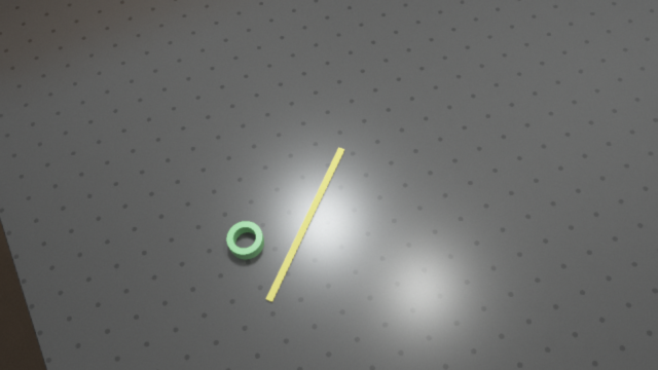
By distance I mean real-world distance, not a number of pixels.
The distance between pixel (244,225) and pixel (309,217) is 9.3 centimeters.
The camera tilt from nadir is 27°.
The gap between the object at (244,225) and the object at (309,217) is 3.7 centimeters.
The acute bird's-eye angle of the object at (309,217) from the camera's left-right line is 67°.
